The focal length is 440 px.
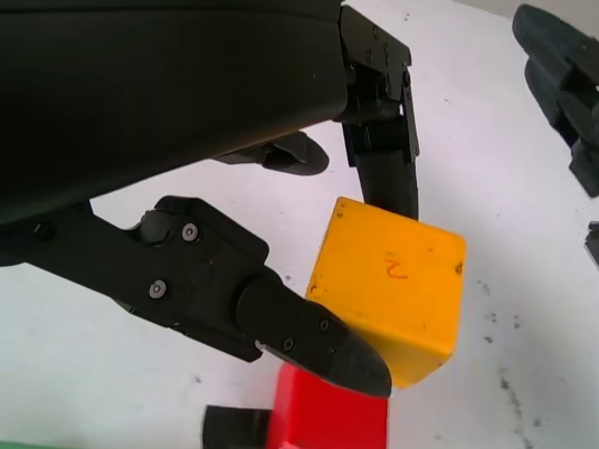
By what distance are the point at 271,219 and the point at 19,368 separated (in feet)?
0.517

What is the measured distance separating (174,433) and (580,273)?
335 millimetres

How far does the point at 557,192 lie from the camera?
1.357 ft

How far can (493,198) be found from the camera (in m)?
0.378

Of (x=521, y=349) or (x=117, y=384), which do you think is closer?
(x=117, y=384)

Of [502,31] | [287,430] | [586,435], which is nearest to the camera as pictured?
[287,430]

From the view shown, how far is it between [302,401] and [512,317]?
0.197 m

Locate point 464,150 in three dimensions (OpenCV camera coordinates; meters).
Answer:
(0.155, -0.070, 0.407)

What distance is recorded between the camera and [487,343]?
0.294 meters

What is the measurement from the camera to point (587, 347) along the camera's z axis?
0.320 m

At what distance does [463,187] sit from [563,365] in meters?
0.155

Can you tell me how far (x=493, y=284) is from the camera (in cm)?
32.3

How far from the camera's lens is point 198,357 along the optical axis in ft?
0.759

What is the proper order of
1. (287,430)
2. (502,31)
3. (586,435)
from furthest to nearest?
(502,31) > (586,435) > (287,430)

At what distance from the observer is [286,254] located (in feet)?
0.928

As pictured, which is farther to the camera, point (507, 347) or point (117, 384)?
point (507, 347)

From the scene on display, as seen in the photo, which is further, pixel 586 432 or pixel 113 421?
pixel 586 432

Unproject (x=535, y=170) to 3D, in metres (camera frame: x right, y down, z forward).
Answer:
(0.234, -0.054, 0.425)

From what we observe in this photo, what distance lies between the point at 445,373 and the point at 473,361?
0.081 feet

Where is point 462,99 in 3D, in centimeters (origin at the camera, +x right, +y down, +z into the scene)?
(17.3, -13.2, 45.6)

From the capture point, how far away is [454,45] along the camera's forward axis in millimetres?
522

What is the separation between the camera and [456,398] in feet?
0.872

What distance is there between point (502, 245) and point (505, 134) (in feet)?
0.511
